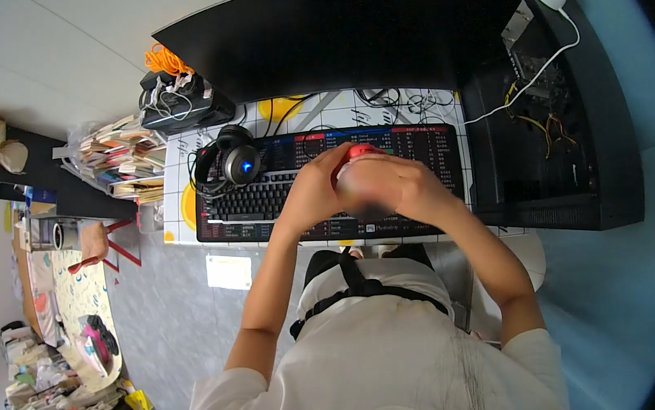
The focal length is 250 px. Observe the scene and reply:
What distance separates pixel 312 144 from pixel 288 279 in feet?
1.313

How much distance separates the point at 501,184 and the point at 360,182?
361 mm

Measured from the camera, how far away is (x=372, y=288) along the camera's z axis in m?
0.377

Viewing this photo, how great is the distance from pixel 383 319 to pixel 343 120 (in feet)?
1.682

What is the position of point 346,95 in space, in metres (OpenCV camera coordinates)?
(0.054, -0.303, 0.654)

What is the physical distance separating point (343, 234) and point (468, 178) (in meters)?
0.357

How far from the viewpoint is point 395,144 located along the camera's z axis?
0.617 meters

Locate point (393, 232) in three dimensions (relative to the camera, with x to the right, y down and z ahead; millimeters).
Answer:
(164, 67, 614)

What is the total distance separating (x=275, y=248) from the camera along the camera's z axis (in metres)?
0.331

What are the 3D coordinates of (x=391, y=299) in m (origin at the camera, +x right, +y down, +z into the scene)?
(0.097, 0.139, 0.349)

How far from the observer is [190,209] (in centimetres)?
70.8

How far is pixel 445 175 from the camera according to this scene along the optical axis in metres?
0.603

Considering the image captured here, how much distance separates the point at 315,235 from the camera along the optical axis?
64.3cm

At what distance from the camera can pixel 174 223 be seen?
2.398ft

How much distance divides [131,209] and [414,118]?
207.0 cm

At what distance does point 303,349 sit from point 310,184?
0.198m

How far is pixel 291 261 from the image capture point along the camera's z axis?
1.140ft

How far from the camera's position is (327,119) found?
655mm
